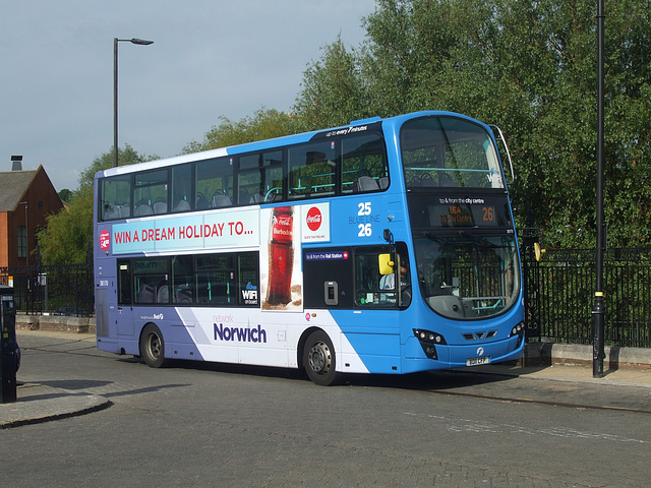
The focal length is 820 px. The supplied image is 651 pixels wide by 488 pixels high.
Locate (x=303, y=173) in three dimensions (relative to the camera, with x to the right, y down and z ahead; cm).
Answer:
(-40, -129, 1491)

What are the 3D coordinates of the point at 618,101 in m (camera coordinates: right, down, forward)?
(9.00, -4.38, 25.14)

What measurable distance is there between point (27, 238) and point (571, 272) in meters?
65.3

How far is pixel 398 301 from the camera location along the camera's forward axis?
13188 mm

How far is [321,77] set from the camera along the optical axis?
3534cm

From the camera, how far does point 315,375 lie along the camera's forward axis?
47.8 feet

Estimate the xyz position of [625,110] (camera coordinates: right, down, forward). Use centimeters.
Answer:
(915, -409, 2505)

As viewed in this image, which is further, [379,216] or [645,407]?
[379,216]

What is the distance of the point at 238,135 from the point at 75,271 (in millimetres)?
30481

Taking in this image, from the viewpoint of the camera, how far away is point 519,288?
14.1 m

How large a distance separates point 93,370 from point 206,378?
330 cm

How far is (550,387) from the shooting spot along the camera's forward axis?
44.5 feet

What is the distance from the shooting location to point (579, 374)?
15.0 meters

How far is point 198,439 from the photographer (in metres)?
9.20

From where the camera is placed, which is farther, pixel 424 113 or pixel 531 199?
pixel 531 199

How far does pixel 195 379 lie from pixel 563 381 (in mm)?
6895

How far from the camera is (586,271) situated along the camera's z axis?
1688cm

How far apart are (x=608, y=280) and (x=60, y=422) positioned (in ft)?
36.1

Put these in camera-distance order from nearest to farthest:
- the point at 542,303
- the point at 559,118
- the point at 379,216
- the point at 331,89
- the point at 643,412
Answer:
the point at 643,412 → the point at 379,216 → the point at 542,303 → the point at 559,118 → the point at 331,89

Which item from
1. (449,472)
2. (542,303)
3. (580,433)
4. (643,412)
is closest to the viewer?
(449,472)

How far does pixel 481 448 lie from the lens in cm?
827

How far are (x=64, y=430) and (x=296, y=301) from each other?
5703 mm

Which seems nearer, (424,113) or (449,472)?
(449,472)
